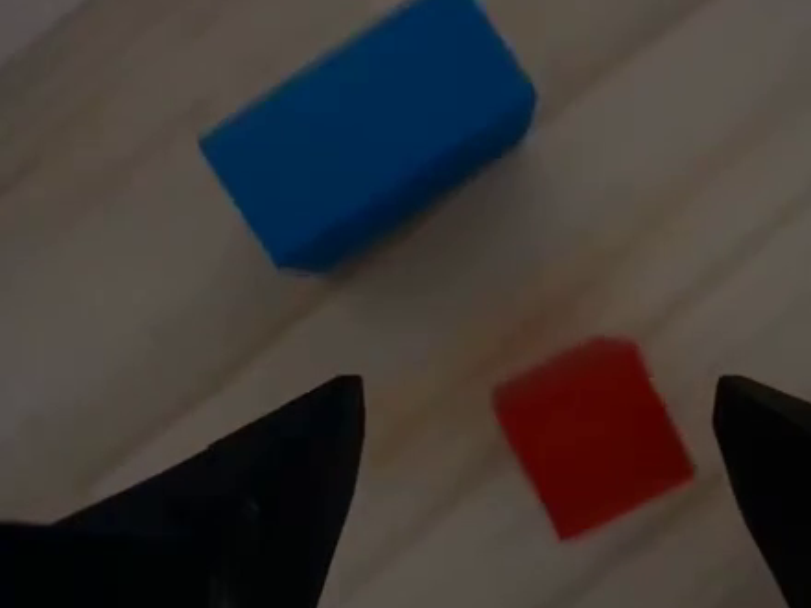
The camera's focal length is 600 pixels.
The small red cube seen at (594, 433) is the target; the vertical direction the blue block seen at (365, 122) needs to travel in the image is down.
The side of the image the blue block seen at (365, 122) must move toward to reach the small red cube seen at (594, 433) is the right.
